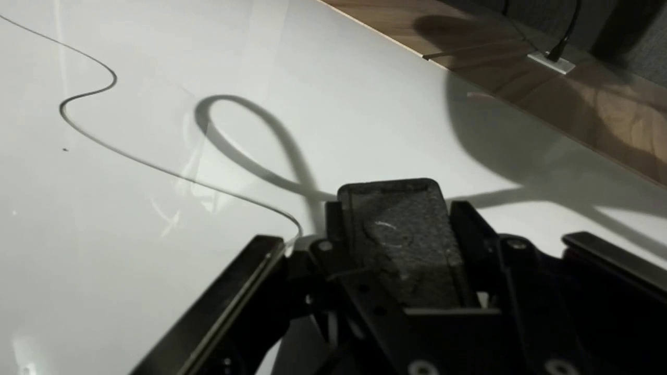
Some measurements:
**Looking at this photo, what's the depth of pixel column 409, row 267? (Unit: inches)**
5.8 in.

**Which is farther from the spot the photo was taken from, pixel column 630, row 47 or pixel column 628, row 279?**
Pixel column 630, row 47.

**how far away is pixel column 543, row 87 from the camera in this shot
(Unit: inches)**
25.0 in.

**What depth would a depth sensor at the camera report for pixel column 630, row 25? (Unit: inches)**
42.2 in.

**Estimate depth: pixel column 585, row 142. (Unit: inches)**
19.7 in.

